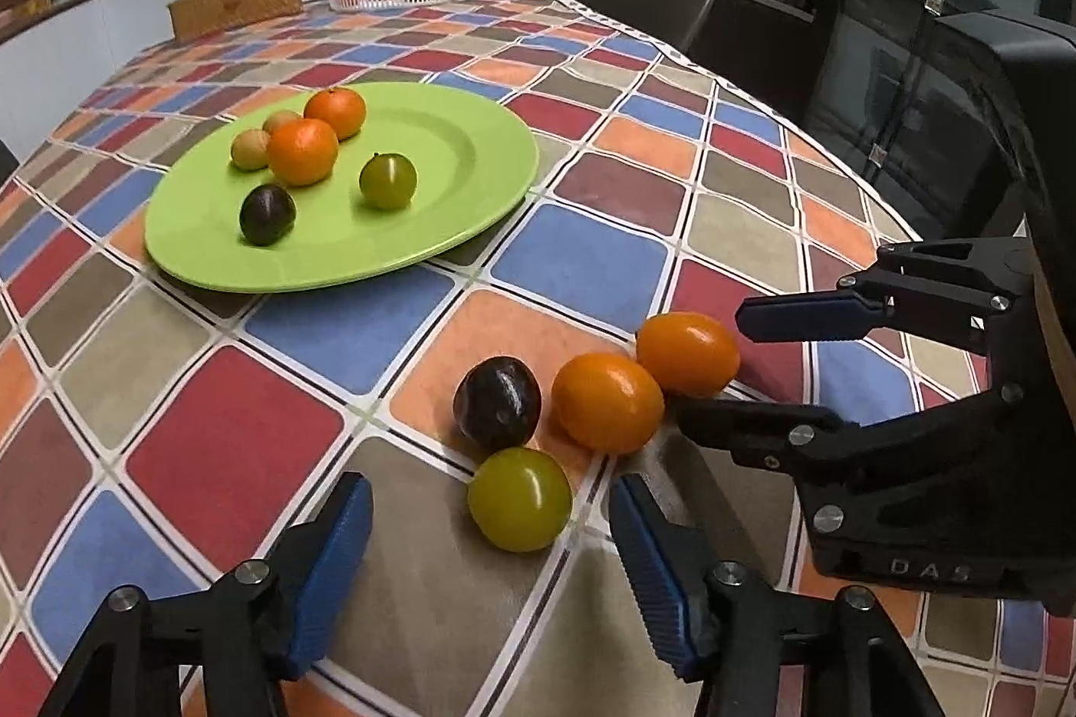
| Distance (the wicker box seen at (237,3), the checked tablecloth seen at (228,431)) | 88.5 cm |
| 3D distance between the dark plum seen at (498,398) and the green plum seen at (521,500) | 3.0 cm |
| width of the green plum seen at (521,500) | 2.8 cm |
| farther target (the lime-green plate seen at (465,201), the green plum seen at (521,500)) | the lime-green plate |
| greater camera distance (the checked tablecloth seen at (228,431), the wicker box seen at (237,3)) | the wicker box |
